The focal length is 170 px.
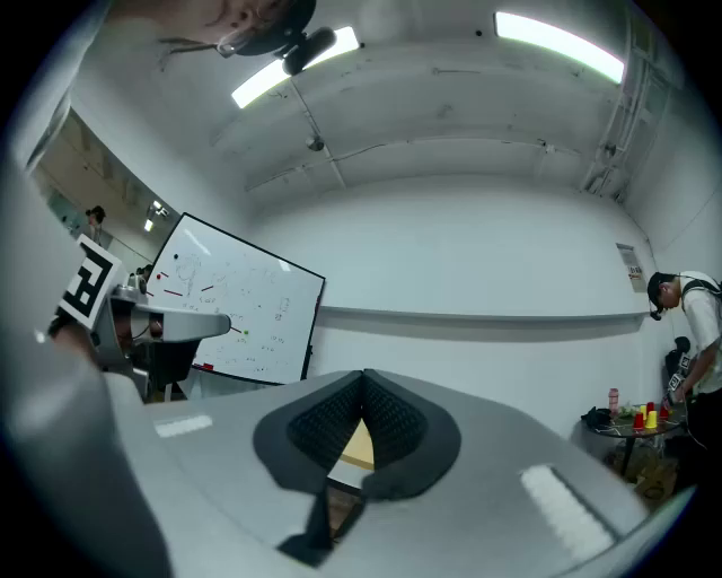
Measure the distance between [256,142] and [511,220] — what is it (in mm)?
3082

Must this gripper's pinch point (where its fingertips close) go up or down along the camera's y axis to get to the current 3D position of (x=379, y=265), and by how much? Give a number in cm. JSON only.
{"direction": "up", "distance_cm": 21.7}

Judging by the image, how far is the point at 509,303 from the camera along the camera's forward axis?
0.927 meters

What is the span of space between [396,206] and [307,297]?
1.214 m

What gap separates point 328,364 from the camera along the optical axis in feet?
4.247

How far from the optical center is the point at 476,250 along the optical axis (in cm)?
115.0

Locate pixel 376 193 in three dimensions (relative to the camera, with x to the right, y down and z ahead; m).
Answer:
(0.141, -1.045, 1.776)

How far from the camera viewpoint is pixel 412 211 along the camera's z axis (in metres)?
1.500

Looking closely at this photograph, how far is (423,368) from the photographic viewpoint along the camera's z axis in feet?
3.555

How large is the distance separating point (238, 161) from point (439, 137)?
2779mm

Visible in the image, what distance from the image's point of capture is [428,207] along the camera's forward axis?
1.466m

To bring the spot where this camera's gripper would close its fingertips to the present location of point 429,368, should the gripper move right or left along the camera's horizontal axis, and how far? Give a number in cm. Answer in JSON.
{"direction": "right", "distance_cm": 46.2}

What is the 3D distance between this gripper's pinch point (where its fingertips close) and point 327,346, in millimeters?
1366

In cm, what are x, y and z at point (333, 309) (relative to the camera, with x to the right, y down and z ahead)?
(-26.0, 20.2, 143.4)

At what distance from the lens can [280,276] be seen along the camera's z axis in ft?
3.874

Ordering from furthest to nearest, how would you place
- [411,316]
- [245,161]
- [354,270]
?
[245,161] > [354,270] > [411,316]

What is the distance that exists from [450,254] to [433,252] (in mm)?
131

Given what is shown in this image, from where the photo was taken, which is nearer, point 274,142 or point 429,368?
point 429,368

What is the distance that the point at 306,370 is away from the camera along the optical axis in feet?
3.788

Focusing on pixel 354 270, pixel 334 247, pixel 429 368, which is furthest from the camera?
pixel 334 247

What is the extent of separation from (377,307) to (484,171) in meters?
1.881

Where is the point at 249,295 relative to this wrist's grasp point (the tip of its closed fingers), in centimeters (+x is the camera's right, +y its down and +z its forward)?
(-75.6, 0.7, 91.0)

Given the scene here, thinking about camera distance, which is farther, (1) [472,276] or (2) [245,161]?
(2) [245,161]

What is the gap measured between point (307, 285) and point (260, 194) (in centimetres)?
216.5

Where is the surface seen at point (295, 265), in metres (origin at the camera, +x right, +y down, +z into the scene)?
(-0.537, -0.160, 1.271)

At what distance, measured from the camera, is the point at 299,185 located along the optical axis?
6.903 feet

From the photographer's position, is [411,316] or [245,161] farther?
[245,161]
